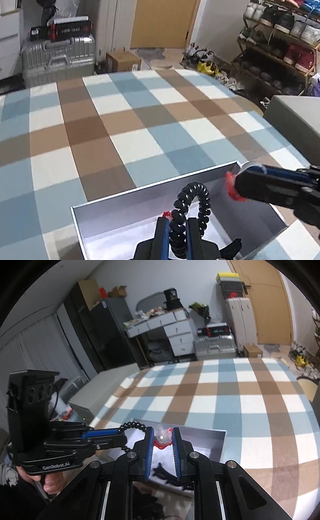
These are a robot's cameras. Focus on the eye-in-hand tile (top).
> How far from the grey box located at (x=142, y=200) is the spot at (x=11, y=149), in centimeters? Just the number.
23.8
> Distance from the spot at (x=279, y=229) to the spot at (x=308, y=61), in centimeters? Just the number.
139.4
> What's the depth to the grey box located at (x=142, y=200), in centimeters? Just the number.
19.3
